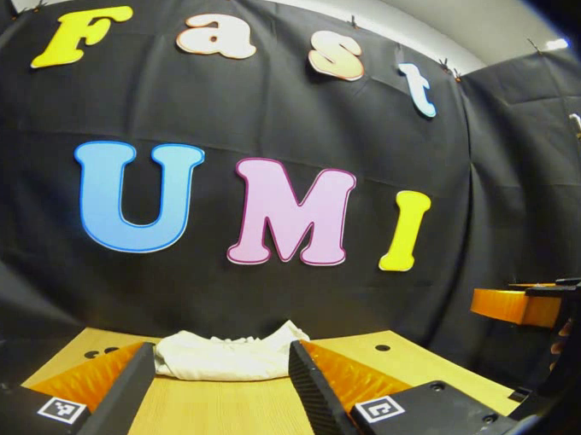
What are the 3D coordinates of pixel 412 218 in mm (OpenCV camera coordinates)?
(431, 2, 895)

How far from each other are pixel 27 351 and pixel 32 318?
143 millimetres

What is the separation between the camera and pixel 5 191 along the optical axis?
1.513ft

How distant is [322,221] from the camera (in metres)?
0.774

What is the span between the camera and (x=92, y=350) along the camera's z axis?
1.690ft

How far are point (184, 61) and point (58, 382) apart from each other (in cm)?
90.0

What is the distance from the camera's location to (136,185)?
0.606 meters

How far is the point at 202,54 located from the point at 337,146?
53.7 cm

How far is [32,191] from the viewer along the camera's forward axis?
50.2 cm

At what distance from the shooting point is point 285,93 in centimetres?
74.2

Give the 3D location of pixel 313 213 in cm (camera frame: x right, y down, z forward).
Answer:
(6.4, -1.2, 76.2)

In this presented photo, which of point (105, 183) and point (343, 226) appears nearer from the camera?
point (105, 183)

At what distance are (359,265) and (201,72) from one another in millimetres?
824

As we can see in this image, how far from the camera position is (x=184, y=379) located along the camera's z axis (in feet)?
1.685

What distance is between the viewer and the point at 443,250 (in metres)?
0.967
